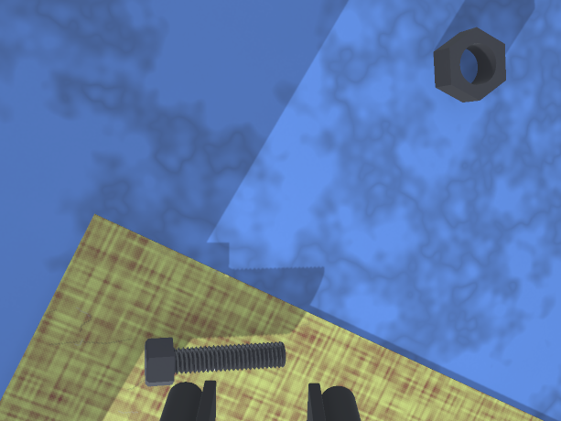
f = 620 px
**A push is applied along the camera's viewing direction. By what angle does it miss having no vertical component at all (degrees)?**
74

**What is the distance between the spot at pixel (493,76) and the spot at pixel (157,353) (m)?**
0.131

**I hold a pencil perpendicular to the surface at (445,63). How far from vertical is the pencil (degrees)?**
89

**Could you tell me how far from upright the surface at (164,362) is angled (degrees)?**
90

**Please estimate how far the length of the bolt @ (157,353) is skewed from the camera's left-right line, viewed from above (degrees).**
2

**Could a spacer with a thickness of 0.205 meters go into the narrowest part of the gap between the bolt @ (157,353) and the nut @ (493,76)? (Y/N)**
N.

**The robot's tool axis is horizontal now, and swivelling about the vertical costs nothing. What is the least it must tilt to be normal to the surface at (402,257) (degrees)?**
90

